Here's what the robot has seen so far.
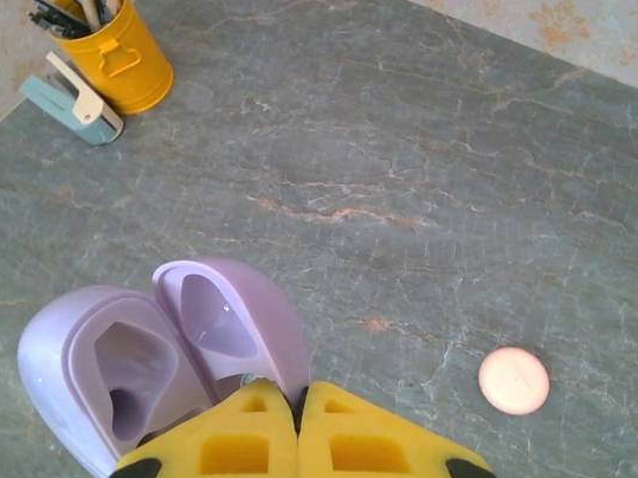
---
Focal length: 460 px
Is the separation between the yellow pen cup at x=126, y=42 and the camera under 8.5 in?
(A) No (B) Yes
(A) No
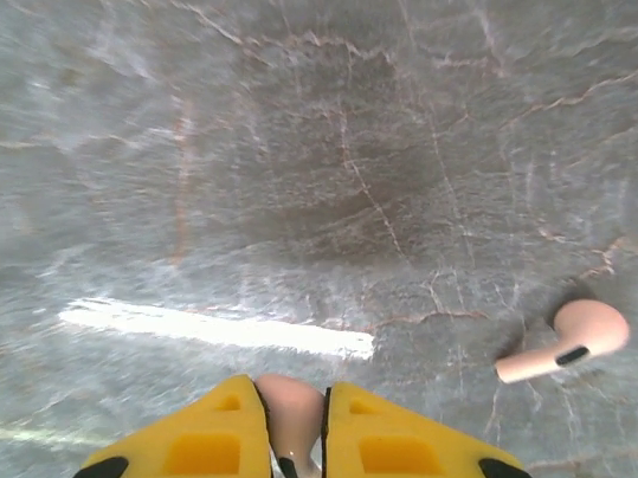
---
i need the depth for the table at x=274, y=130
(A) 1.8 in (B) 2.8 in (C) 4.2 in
(C) 4.2 in
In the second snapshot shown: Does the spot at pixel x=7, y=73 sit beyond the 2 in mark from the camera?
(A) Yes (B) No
(A) Yes
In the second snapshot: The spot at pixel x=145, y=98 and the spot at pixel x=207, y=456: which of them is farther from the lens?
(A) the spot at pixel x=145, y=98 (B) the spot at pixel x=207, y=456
(A) the spot at pixel x=145, y=98
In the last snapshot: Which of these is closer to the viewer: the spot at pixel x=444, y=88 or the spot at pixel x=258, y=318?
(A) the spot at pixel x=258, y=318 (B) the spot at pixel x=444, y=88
(B) the spot at pixel x=444, y=88
